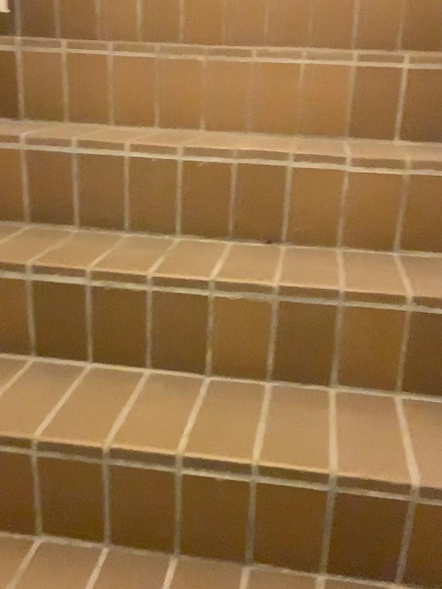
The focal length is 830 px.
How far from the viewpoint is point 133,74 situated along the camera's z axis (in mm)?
1833

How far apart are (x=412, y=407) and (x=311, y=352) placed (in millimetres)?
183

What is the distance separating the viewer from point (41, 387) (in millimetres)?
1350

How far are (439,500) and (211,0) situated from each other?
139 centimetres

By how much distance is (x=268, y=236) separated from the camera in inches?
64.1

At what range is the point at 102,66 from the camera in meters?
1.84

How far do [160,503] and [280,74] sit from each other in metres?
1.01

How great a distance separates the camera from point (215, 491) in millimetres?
1166

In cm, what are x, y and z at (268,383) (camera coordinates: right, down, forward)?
(8, 15, 141)

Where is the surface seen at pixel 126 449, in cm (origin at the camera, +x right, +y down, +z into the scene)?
(-14, 22, 117)

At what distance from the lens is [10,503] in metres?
1.22

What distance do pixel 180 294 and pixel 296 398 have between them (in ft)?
0.84

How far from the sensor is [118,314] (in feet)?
4.60

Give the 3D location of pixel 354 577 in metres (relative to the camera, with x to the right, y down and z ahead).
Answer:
(0.19, 0.40, 1.19)

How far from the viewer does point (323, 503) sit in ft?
3.76

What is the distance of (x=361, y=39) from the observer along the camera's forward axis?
1985 mm

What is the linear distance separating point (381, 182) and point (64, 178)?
61cm
